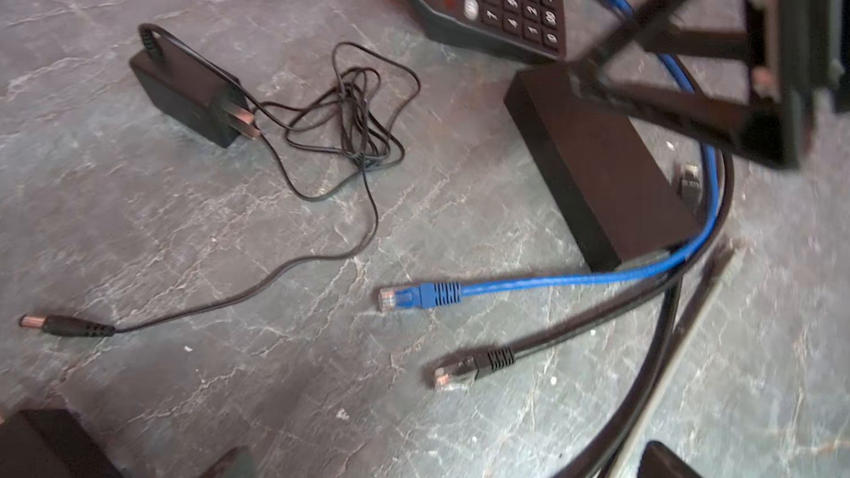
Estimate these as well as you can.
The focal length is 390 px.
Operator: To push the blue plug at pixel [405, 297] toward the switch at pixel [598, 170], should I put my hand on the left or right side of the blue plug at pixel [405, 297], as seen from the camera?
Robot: left
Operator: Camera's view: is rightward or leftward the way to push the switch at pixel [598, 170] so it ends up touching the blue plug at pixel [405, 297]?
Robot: leftward
